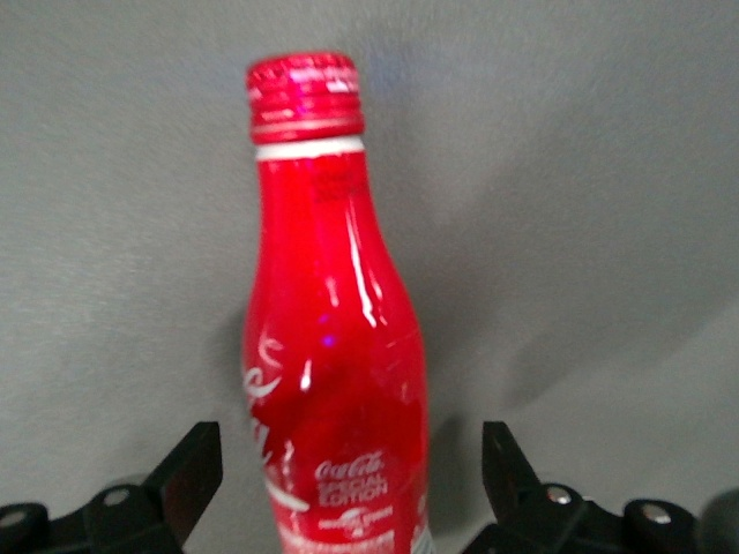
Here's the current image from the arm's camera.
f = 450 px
Checking: how far is the spot at pixel <29, 432> from my camera right now? Somewhere near 15.0cm.
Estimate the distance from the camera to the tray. I don't see any tray in this image.
Find a bottle and give the pixel. <330, 347>
